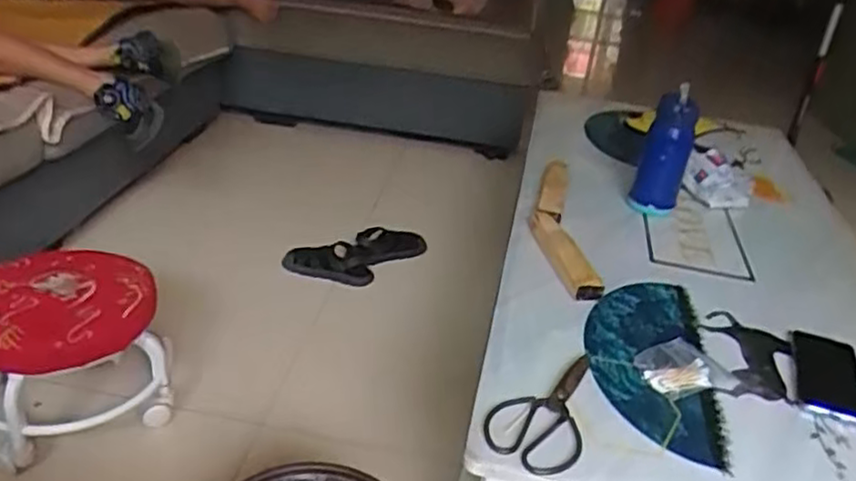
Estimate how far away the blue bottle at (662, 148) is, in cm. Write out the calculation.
Edges: (688, 81), (647, 213)
Real size ≈ 22.9 cm
Size in pixels = sqrt((688 - 647)^2 + (213 - 81)^2) = 138 px
Focal length ≈ 700 px
Distance from the camera = focal length * real size / size in pixels = 700 * 22.9 / 138 = 116.2 cm
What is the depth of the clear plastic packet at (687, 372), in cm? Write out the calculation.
Edges: (633, 360), (740, 384)
Real size ≈ 13.2 cm
Size in pixels = sqrt((740 - 633)^2 + (384 - 360)^2) = 110 px
Distance from the camera = focal length * real size / size in pixels = 700 * 13.2 / 110 = 84.0 cm
